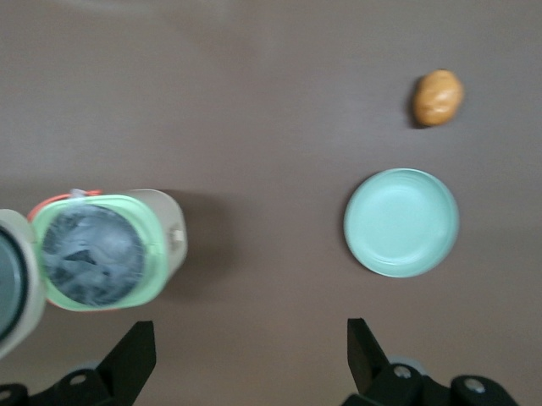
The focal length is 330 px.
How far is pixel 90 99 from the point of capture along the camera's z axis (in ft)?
1.901

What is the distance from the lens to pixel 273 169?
1.951ft

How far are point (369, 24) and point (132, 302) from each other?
578 millimetres

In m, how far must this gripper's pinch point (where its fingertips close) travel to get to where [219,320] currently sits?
0.520

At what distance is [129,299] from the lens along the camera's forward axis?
1.396ft

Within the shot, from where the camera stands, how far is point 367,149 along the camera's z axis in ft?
1.927

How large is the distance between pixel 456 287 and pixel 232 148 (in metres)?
0.498

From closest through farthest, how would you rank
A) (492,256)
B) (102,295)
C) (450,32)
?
(102,295), (450,32), (492,256)

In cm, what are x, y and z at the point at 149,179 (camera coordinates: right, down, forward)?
(-23.0, -4.4, 59.9)

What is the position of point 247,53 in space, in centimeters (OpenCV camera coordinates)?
(-4.7, -26.2, 56.7)

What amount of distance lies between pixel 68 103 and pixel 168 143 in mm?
193

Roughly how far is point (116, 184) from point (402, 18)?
58.8 centimetres

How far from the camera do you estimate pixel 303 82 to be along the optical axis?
57.3 centimetres

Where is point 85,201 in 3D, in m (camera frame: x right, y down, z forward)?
(-0.239, -0.002, 0.410)

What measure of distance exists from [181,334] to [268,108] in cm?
46.4

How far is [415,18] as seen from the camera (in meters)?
0.556

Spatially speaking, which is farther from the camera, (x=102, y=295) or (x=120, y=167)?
(x=120, y=167)

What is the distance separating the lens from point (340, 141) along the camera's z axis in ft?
1.924

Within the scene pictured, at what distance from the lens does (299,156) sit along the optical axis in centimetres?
59.1

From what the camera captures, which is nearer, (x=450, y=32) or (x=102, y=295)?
(x=102, y=295)

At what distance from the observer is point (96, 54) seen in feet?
1.866

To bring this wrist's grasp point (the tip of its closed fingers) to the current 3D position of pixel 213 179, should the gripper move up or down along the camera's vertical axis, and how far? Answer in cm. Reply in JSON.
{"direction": "up", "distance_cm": 9.7}

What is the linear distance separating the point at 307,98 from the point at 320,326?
16.94 inches

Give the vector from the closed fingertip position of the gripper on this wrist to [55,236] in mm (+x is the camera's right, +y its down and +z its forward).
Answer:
(-263, -12, 247)

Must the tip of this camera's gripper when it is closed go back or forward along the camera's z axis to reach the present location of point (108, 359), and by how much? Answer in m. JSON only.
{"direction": "back", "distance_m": 0.047}

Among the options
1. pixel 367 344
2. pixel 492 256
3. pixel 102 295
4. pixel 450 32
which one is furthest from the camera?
pixel 492 256

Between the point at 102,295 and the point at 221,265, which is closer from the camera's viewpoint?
the point at 102,295
